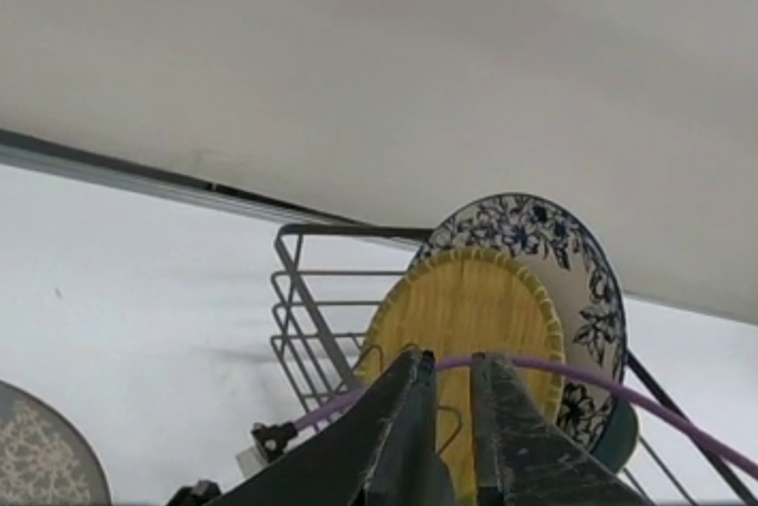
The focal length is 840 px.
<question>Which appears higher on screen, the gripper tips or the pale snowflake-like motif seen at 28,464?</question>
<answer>the gripper tips</answer>
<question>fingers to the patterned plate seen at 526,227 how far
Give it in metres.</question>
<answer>0.42 metres</answer>
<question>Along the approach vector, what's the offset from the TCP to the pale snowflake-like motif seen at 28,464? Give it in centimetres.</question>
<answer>13 centimetres</answer>
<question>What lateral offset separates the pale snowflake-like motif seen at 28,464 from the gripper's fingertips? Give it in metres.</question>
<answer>0.24 metres to the left</answer>
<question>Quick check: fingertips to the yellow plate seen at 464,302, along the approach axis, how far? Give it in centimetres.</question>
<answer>26 centimetres</answer>
